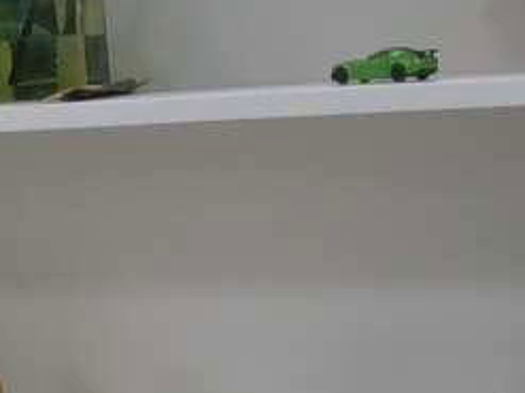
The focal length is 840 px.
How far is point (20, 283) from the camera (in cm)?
90.1
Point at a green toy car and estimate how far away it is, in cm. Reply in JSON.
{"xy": [385, 62], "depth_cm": 60.2}
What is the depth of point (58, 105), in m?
0.60
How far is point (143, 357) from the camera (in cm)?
89.3
